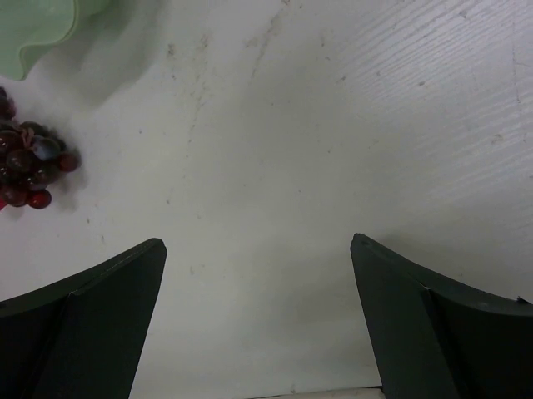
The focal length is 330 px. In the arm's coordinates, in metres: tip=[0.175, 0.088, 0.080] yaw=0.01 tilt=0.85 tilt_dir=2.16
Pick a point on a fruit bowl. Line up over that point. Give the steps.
Fruit bowl: at (27, 43)
Where the gripper would land: (317, 215)
Gap right in the image ≈ -0.165 m
Gap up in the image ≈ 0.110 m
Image right, in the arm's axes = (cos(yaw), sin(yaw)) = (cos(0.01), sin(0.01)) = (1.000, 0.010)
Image up, in the arm's axes = (-sin(yaw), cos(yaw)) = (-0.010, 1.000)
Move = gap right * image right + gap up * image up = -0.165 * (1.000, 0.010) + 0.110 * (-0.010, 1.000) = (-0.166, 0.108) m
Target = tip + move = (0.175, 0.088) + (-0.166, 0.108) = (0.009, 0.196) m
Length of the move = sqrt((-0.166)^2 + 0.108^2) = 0.198 m
Lined up to begin with (within 0.02 m)? 0.198 >= 0.02, so no
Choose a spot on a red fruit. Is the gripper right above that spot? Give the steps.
Red fruit: at (39, 199)
Where the gripper would land: (317, 215)
Gap right in the image ≈ -0.264 m
Gap up in the image ≈ -0.005 m (measured parallel to the ground, though from here the point appears above the landing spot)
Image right, in the arm's axes = (cos(yaw), sin(yaw)) = (cos(0.01), sin(0.01)) = (1.000, 0.010)
Image up, in the arm's axes = (-sin(yaw), cos(yaw)) = (-0.010, 1.000)
Move = gap right * image right + gap up * image up = -0.264 * (1.000, 0.010) + (-0.005) * (-0.010, 1.000) = (-0.264, -0.008) m
Target = tip + move = (0.175, 0.088) + (-0.264, -0.008) = (-0.089, 0.080) m
Length of the move = sqrt((-0.264)^2 + (-0.008)^2) = 0.264 m
Lined up (within 0.02 m)? 0.264 >= 0.02, so no
